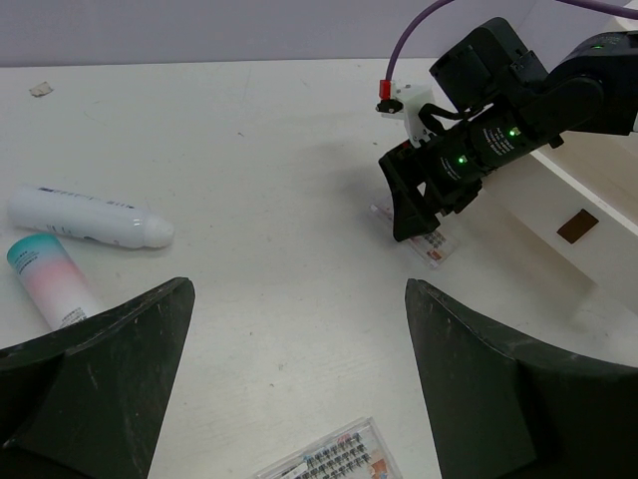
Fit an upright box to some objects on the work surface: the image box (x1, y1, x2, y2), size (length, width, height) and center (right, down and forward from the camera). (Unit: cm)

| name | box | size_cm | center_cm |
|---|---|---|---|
| white bottle | [8, 186, 174, 248] | [15.6, 3.6, 4.1] | [-23.2, -1.5, 40.1] |

